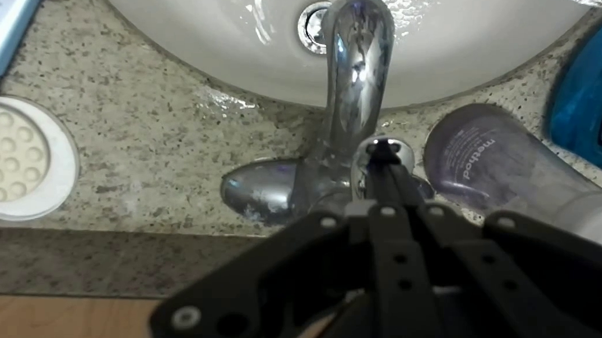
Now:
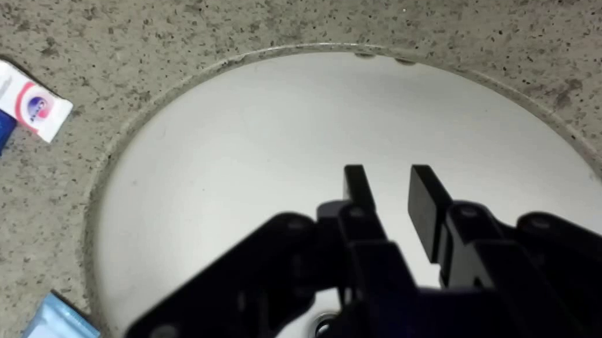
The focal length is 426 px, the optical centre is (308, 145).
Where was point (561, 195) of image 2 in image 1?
out of view
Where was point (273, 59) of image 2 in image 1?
out of view
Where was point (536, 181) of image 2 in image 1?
out of view
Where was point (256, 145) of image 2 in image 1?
out of view
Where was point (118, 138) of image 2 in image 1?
out of view
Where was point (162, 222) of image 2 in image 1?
out of view
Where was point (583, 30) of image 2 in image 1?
out of view
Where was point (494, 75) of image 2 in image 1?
out of view
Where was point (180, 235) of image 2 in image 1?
out of view
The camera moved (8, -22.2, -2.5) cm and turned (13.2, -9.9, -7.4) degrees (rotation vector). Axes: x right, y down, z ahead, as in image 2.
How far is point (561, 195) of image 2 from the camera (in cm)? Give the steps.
Match in image 1: out of view, so can't triangulate
Depth by eye: about 29.9 cm
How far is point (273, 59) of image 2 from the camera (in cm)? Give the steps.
Match in image 1: out of view, so can't triangulate
Depth by eye: about 31.4 cm
